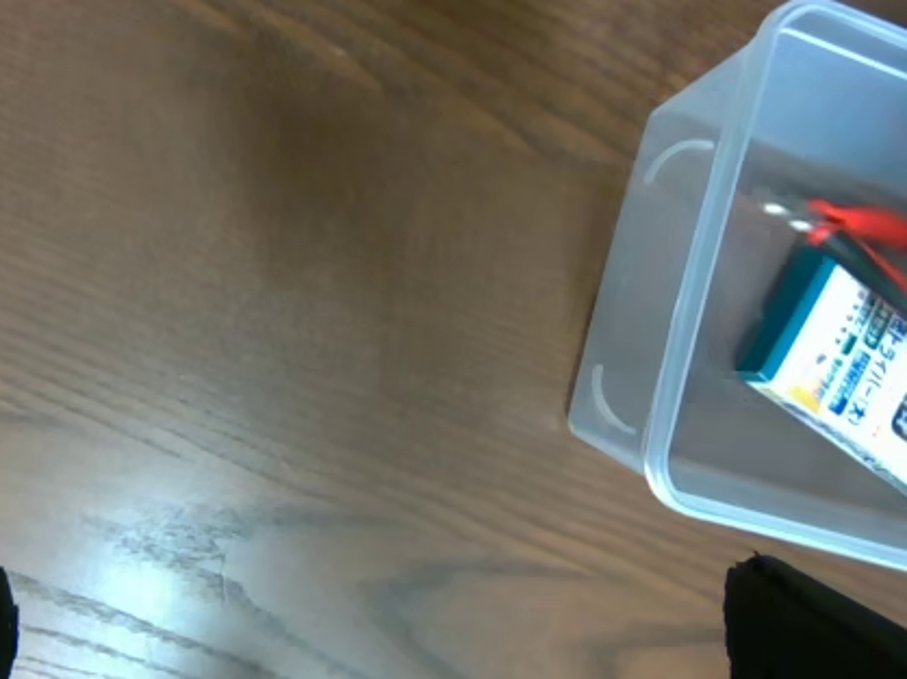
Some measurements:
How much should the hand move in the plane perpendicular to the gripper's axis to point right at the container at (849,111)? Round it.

right: 8 inches and up: 1 inch

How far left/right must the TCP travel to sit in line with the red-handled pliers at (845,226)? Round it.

right: 9 inches

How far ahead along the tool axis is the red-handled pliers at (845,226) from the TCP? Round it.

11 inches

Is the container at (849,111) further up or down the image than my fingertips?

up

